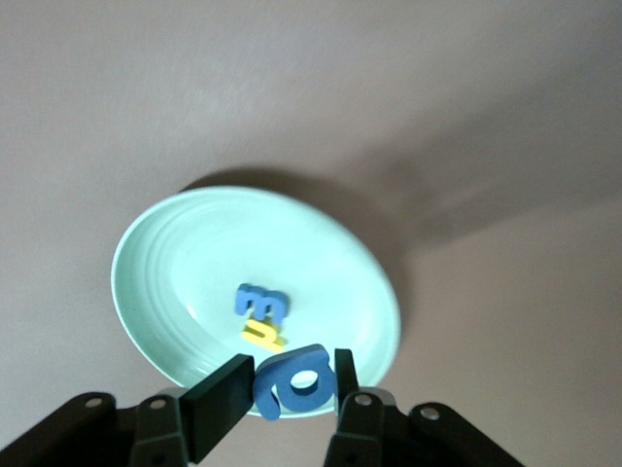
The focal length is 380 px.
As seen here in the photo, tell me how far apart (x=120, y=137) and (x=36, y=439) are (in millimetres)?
186

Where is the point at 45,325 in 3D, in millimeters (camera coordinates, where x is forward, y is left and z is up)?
(333, 240, -78)

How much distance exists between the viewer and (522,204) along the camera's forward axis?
21.5 centimetres

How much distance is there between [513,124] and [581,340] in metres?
0.161

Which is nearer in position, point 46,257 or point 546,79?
point 546,79

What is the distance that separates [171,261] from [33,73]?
139mm

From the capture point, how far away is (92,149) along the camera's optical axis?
240mm

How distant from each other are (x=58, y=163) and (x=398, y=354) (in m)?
0.274

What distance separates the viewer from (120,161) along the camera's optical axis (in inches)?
9.49

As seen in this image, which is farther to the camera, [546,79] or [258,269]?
[258,269]

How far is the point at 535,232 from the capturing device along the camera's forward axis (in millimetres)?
221

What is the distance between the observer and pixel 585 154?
197 millimetres

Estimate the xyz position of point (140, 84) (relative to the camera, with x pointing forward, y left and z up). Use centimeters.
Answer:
(21.5, 10.0, 8.8)

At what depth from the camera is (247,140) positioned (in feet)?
0.727

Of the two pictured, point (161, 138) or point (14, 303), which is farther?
point (14, 303)

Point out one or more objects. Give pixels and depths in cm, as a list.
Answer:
- green plate (175,252): 26.5 cm
- yellow letter (261,336): 28.0 cm

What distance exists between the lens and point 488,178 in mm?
211

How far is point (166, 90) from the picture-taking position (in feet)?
0.704
